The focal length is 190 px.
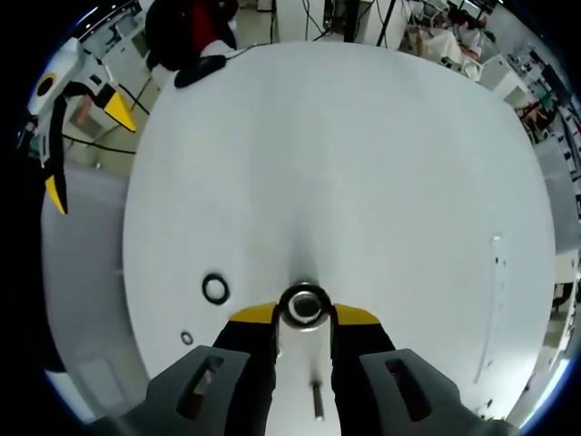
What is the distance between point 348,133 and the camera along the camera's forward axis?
21.9cm

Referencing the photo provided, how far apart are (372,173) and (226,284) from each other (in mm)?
206

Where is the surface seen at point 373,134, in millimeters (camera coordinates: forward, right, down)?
(218, 99, -113)

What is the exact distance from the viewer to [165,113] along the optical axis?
241mm

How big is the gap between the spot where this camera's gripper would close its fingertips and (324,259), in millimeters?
74

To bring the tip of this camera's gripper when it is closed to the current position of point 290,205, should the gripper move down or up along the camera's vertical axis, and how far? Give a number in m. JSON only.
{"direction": "up", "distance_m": 0.079}

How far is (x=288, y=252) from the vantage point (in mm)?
193

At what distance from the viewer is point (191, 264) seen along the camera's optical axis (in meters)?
0.19

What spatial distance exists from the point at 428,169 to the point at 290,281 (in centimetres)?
22.4

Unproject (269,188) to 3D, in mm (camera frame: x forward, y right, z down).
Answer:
(207, -30, -37)

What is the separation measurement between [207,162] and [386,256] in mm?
238

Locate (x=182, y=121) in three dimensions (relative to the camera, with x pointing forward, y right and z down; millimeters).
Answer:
(234, -179, -158)

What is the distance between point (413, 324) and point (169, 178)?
0.36 m

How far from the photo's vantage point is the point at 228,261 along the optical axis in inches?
7.59

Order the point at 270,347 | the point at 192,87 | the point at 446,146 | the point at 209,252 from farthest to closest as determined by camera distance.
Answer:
the point at 192,87, the point at 446,146, the point at 209,252, the point at 270,347

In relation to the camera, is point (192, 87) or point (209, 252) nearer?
point (209, 252)

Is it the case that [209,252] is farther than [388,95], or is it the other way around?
[388,95]

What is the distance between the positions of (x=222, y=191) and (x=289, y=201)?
7.8cm

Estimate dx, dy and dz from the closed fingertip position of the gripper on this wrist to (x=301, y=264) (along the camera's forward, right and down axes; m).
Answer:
(0.065, 0.001, -0.019)

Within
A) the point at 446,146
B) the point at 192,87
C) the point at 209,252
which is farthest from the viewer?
the point at 192,87

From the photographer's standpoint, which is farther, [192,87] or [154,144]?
[192,87]

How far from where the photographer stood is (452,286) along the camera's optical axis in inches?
6.99

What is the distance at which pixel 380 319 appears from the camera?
176 mm

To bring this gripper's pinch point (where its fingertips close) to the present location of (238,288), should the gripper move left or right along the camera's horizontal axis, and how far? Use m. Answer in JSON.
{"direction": "left", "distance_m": 0.065}

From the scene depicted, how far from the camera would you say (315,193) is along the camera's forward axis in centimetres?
20.4

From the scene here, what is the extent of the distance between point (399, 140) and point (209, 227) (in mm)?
264

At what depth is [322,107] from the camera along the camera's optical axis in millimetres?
228
